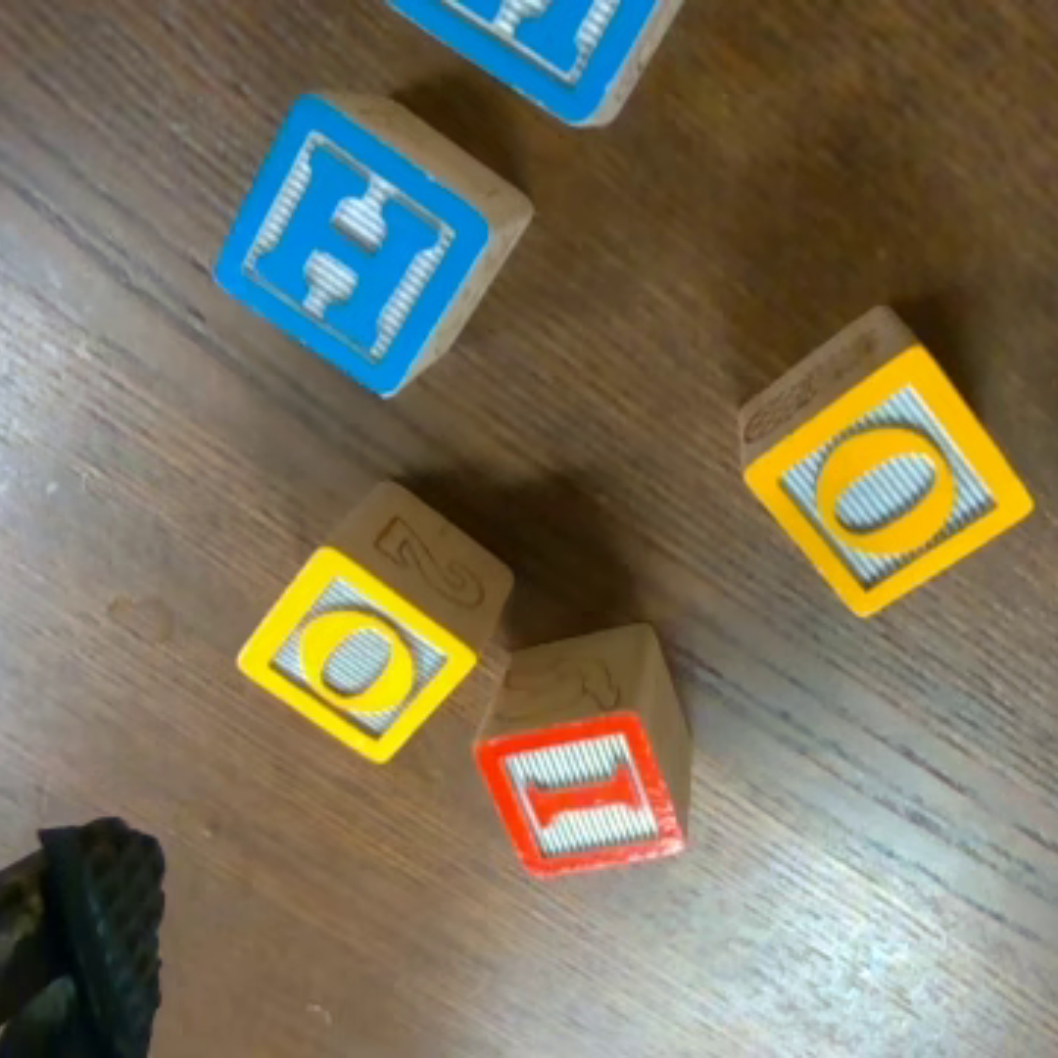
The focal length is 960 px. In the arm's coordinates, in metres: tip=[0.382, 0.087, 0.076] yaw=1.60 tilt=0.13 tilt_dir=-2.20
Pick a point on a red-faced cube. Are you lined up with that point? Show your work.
Red-faced cube: pixel (586, 747)
Going straight down, the gripper lands at: (674, 547)
Gap right in the image ≈ -0.012 m
Gap up in the image ≈ -0.025 m
Image right, in the arm's axes = (cos(yaw), sin(yaw)) = (cos(1.60), sin(1.60)) = (-0.029, 1.000)
Image up, in the arm's axes = (-sin(yaw), cos(yaw)) = (-1.000, -0.029)
Move = gap right × image right + gap up × image up = -0.012 × (-0.029, 1.000) + (-0.025) × (-1.000, -0.029) = (0.025, -0.011) m
Goal = tip + move = (0.382, 0.087) + (0.025, -0.011) = (0.407, 0.076) m
Length of the move = √(0.025² + (-0.011)²) = 0.027 m
Lined up (within 0.02 m)? 0.027 ≥ 0.02, so no
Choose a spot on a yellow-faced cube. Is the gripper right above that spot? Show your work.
Yellow-faced cube: pixel (880, 474)
Going straight down, the gripper lands at: (674, 547)
Gap right in the image ≈ 0.030 m
Gap up in the image ≈ 0.025 m
Image right, in the arm's axes = (cos(yaw), sin(yaw)) = (cos(1.60), sin(1.60)) = (-0.029, 1.000)
Image up, in the arm's axes = (-sin(yaw), cos(yaw)) = (-1.000, -0.029)
Move = gap right × image right + gap up × image up = 0.030 × (-0.029, 1.000) + 0.025 × (-1.000, -0.029) = (-0.026, 0.029) m
Goal = tip + move = (0.382, 0.087) + (-0.026, 0.029) = (0.356, 0.116) m
Length of the move = √((-0.026)² + 0.029²) = 0.039 m
Lined up (within 0.02 m)? 0.039 ≥ 0.02, so no
